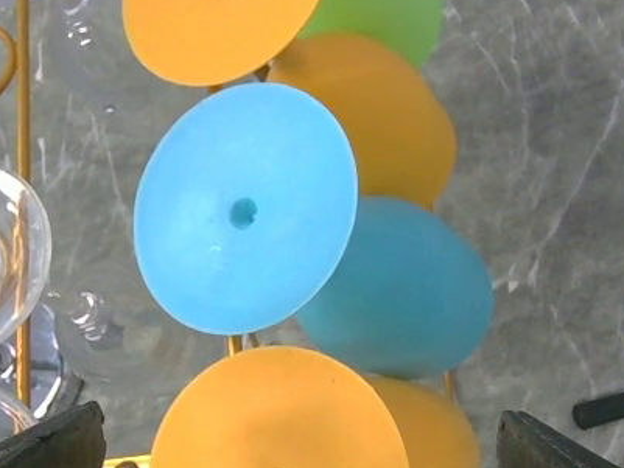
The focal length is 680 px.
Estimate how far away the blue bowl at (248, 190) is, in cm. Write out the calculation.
Physical size ≈ 7.5 cm
Edges: (245, 84), (245, 331)
Apparent size = 331 − 84 = 247 px
Distance from the camera = focal length × physical size / apparent size = 680 × 7.5 / 247 = 20.6 cm
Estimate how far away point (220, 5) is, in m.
0.214
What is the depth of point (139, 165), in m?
0.618
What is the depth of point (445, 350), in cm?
30.0
